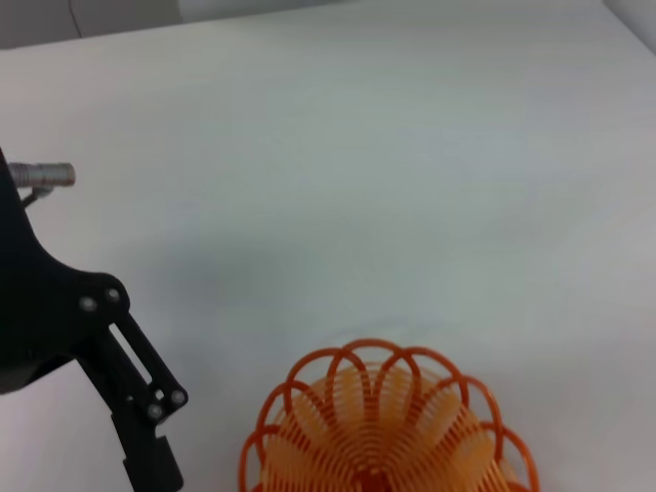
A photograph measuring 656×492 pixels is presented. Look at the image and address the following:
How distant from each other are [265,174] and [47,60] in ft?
0.822

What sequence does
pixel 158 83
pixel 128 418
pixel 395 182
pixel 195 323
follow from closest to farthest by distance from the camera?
pixel 128 418 → pixel 195 323 → pixel 395 182 → pixel 158 83

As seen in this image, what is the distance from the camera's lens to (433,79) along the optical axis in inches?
20.05

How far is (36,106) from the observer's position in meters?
0.503

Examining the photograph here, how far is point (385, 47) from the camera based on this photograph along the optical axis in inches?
21.32

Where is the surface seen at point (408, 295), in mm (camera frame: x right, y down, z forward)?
(44, 29, 370)

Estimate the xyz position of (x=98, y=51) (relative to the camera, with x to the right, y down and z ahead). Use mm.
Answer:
(-208, -173, 553)

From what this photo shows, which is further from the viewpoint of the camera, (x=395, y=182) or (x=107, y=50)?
(x=107, y=50)

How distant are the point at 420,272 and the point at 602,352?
0.109 meters

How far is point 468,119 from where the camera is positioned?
18.72 inches

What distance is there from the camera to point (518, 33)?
1.799ft

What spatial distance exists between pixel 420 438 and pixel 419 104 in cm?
28.3

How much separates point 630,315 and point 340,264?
0.557 feet

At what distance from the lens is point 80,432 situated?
322 mm

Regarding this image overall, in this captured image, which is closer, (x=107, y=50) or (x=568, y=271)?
(x=568, y=271)

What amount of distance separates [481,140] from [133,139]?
26.0 cm

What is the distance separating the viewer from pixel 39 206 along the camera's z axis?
42.9 cm

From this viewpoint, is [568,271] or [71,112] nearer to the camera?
[568,271]

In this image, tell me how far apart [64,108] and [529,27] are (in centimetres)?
40.1

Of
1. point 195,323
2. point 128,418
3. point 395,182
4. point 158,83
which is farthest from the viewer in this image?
point 158,83

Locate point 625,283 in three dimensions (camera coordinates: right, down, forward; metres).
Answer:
(0.173, 0.021, 0.372)

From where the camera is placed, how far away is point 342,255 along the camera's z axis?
0.393 metres

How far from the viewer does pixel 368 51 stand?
0.539 meters
